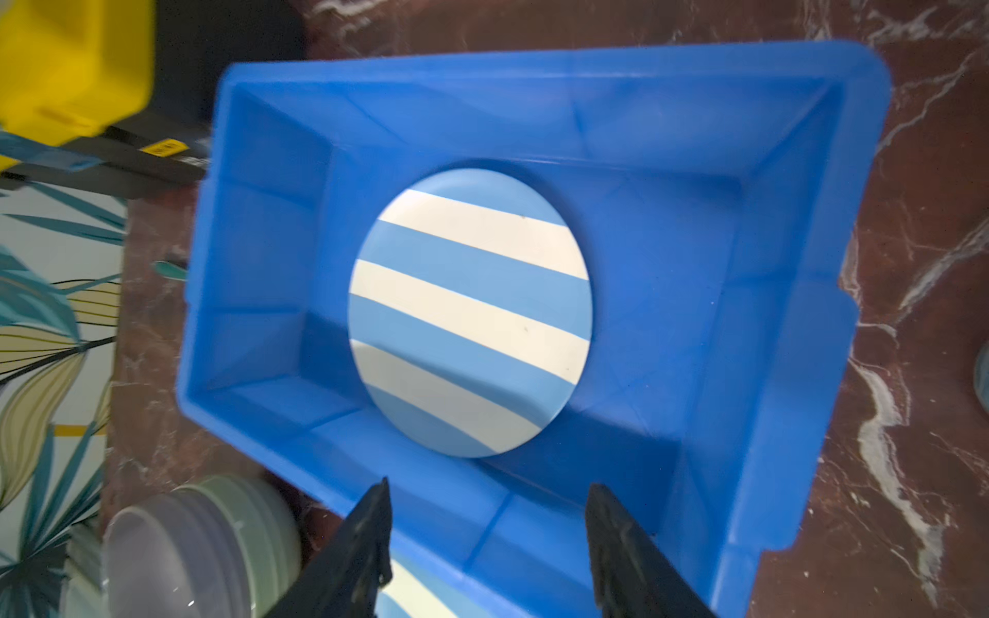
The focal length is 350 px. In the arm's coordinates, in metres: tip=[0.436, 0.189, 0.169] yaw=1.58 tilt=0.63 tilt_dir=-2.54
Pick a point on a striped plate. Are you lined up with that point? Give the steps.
Striped plate: pixel (472, 288)
Where the gripper would land if lowered straight down: (566, 392)
Offset right in the image ≈ -0.069 m
Offset up in the image ≈ 0.068 m
Image right, in the arm's axes = (cos(yaw), sin(yaw)) = (cos(1.58), sin(1.58)) = (-0.009, 1.000)
Image up, in the arm's axes = (-sin(yaw), cos(yaw)) = (-1.000, -0.009)
Move = offset right × image right + offset up × image up = -0.069 × (-0.009, 1.000) + 0.068 × (-1.000, -0.009) = (-0.067, -0.070) m
New position = tip + move = (0.436, 0.189) + (-0.067, -0.070) = (0.369, 0.119) m
Length of the move = √((-0.067)² + (-0.070)²) = 0.097 m
Lined up (within 0.02 m)? 0.097 ≥ 0.02, so no
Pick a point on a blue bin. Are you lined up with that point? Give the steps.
Blue bin: pixel (695, 155)
Where the gripper would land if lowered straight down: (566, 392)
Offset right in the image ≈ 0.076 m
Offset up in the image ≈ 0.134 m
Image right, in the arm's axes = (cos(yaw), sin(yaw)) = (cos(1.58), sin(1.58)) = (-0.009, 1.000)
Image up, in the arm's axes = (-sin(yaw), cos(yaw)) = (-1.000, -0.009)
Move = offset right × image right + offset up × image up = 0.076 × (-0.009, 1.000) + 0.134 × (-1.000, -0.009) = (-0.135, 0.075) m
New position = tip + move = (0.436, 0.189) + (-0.135, 0.075) = (0.301, 0.264) m
Length of the move = √((-0.135)² + 0.075²) = 0.154 m
Lined up (within 0.02 m)? 0.154 ≥ 0.02, so no
